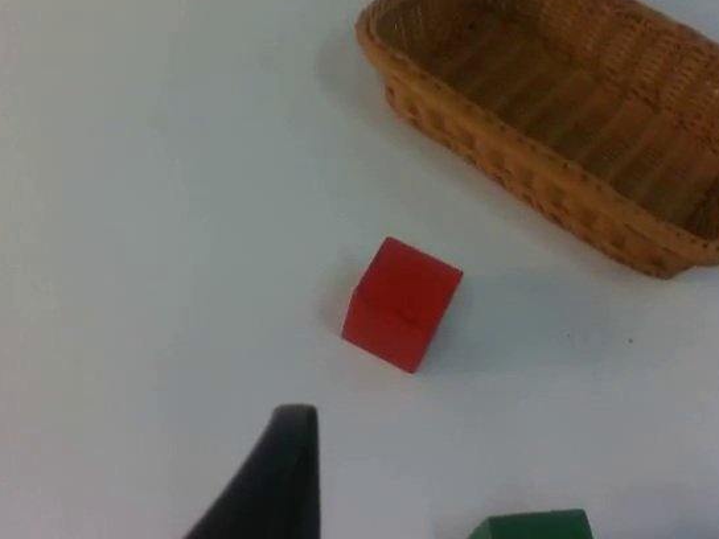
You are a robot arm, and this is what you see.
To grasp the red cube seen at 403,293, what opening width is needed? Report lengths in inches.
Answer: roughly 1.9 in
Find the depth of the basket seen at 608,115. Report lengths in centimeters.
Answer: Depth: 61.8 cm.
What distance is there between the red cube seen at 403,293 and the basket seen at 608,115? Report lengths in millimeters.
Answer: About 267 mm apart.
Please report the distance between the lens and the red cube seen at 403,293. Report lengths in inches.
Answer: I'd estimate 17.7 in.
